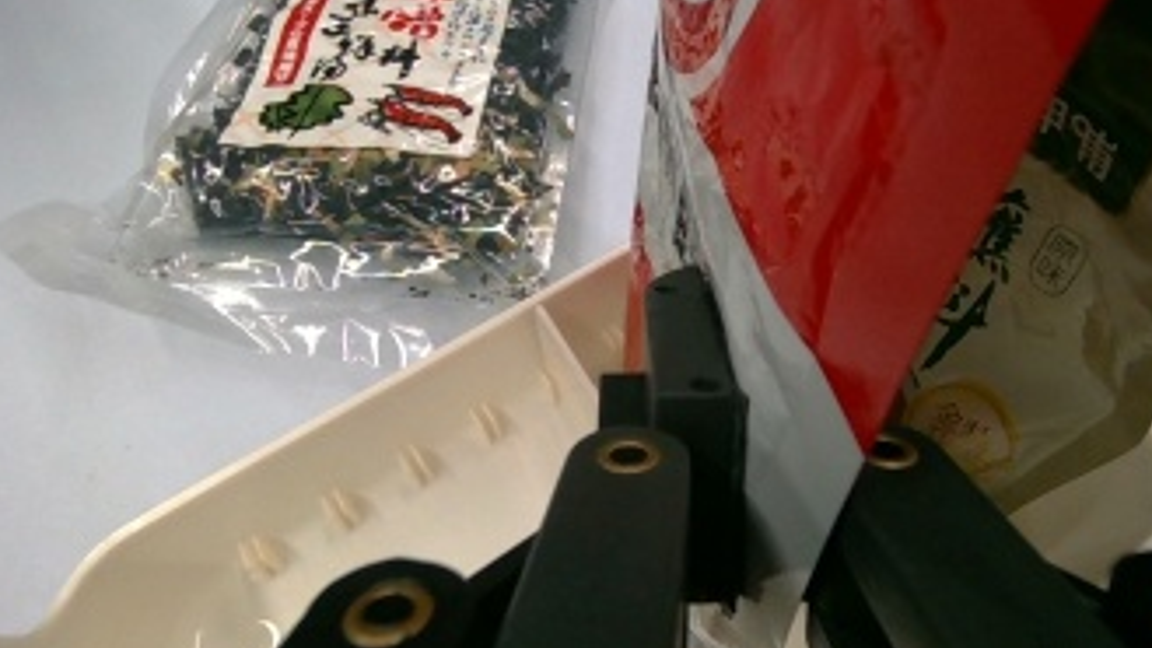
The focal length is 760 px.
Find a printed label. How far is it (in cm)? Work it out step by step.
Location: (372, 75)
Opposite edges: (268, 48), (496, 60)
Apparent size = √((496 - 268)² + (60 - 48)²) = 228 px
Actual size ≈ 9.7 cm
Depth = focal length × actual size / apparent size = 760 × 9.7 / 228 = 32.3 cm
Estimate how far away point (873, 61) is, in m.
0.056
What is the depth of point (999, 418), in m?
0.171
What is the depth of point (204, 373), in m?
0.269
